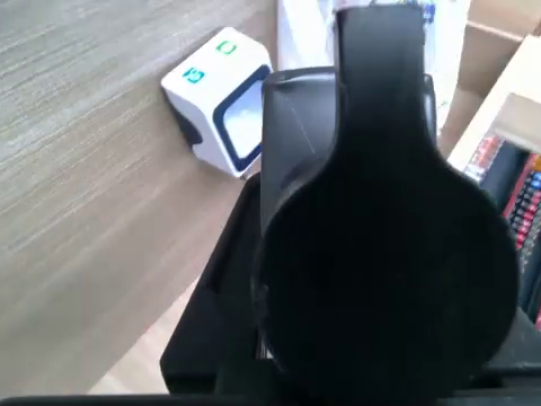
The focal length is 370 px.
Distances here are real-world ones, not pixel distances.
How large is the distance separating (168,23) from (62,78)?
0.099m

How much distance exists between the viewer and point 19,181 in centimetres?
28.9

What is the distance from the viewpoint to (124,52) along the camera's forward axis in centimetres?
30.1

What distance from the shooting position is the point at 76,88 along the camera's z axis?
28.6 centimetres

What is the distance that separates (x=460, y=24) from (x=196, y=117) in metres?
0.339

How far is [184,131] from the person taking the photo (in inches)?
15.57

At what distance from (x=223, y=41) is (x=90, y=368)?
43.5 cm

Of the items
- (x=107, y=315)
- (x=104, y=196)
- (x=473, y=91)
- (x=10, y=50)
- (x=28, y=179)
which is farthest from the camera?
(x=473, y=91)

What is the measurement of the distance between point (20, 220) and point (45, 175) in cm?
4.2

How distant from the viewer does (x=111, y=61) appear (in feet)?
0.972

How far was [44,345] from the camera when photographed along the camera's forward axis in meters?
0.405

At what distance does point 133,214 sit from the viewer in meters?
0.410

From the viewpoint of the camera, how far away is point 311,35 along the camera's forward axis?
39.6 centimetres

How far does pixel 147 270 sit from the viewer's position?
48.3 cm

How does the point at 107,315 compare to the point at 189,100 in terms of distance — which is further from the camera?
the point at 107,315

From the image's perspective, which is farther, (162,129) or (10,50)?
(162,129)

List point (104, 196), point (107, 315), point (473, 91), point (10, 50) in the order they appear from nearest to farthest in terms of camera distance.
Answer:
1. point (10, 50)
2. point (104, 196)
3. point (107, 315)
4. point (473, 91)

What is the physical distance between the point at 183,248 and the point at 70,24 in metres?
0.324

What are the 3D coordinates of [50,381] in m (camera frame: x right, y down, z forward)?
(-0.253, 0.207, 0.443)

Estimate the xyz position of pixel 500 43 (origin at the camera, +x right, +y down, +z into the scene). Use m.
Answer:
(0.482, -0.334, 0.731)

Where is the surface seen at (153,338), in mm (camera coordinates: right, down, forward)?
(-165, 195, 540)

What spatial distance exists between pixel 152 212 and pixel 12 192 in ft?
0.516

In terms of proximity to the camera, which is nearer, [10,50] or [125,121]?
[10,50]
